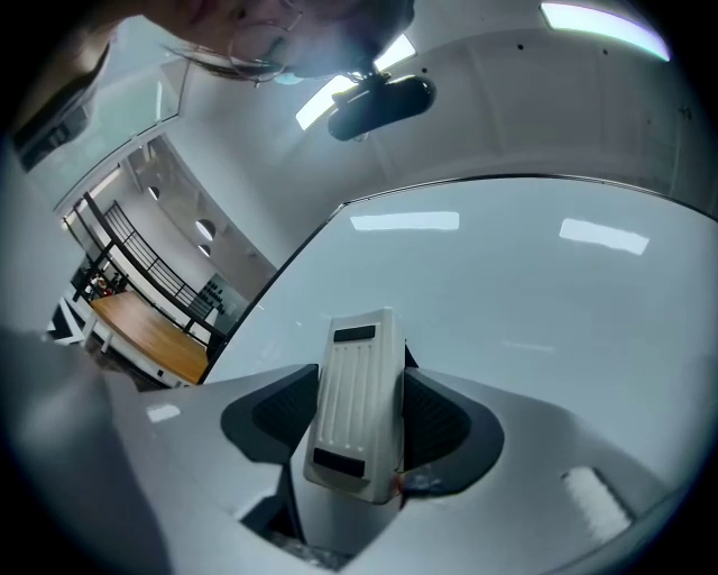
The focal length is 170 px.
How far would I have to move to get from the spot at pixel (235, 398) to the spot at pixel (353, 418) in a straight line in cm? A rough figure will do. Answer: Around 6 cm
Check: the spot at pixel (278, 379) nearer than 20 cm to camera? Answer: Yes
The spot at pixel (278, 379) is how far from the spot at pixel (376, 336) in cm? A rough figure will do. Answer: Around 6 cm
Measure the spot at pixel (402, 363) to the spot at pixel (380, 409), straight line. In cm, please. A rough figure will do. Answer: Around 3 cm
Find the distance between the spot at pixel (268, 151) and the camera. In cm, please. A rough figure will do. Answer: Around 150 cm
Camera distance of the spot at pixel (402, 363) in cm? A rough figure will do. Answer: Around 9 cm
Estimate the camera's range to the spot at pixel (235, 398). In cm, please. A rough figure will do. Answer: Around 5 cm
